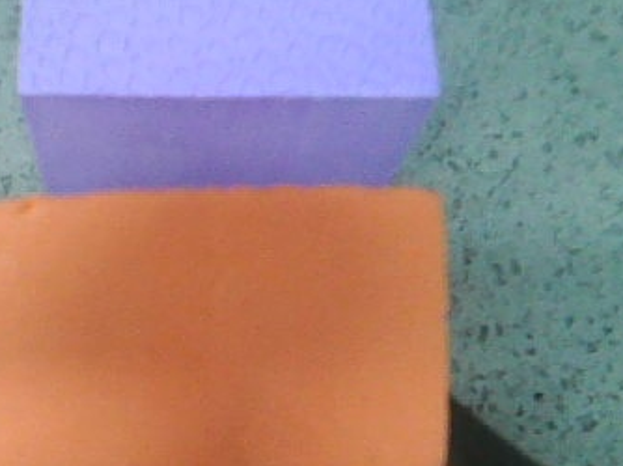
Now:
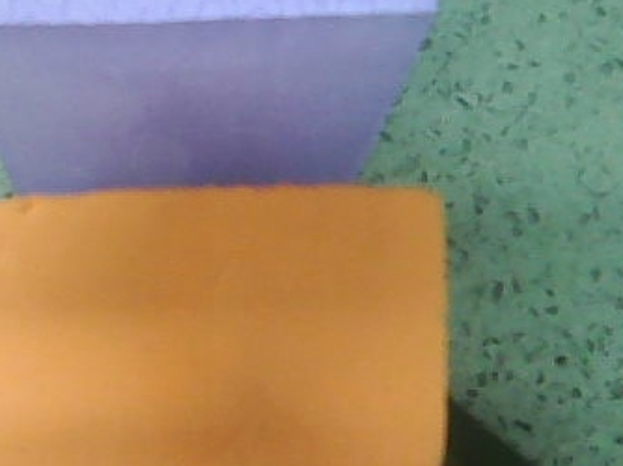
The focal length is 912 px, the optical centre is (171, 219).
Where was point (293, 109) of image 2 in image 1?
[312, 170]
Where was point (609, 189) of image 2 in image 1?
[581, 246]
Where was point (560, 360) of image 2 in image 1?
[538, 396]
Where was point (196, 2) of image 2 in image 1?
[239, 82]
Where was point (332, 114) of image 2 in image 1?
[345, 176]
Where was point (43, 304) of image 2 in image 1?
moved
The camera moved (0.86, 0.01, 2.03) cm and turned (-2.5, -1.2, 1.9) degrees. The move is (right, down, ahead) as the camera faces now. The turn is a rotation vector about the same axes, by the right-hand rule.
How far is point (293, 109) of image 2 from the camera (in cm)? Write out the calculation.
Same point in image 1: (312, 170)
Lens distortion: small
Corrected for the turn = (312, 170) rotated by (2.5, 1.2, -1.9) degrees = (330, 125)
Disparity in x = 330 - 293 = 37 px
Pixels from centre = 330 - 171 = 159 px
Depth = (focal length * move right - pixels from centre * move ahead) / disparity = (912 * 0.86 - 159 * 2.03) / 37 = (784.32 - 322.77) / 37 = 461.55 / 37 = 12.5 cm
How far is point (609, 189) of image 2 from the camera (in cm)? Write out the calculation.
Same point in image 1: (581, 246)
Lens distortion: small
Corrected for the turn = (581, 246) rotated by (2.5, 1.2, -1.9) degrees = (604, 192)
Disparity in x = 604 - 609 = -5 px, too small to triangulate
Estimated depth ~ 16.3 cm
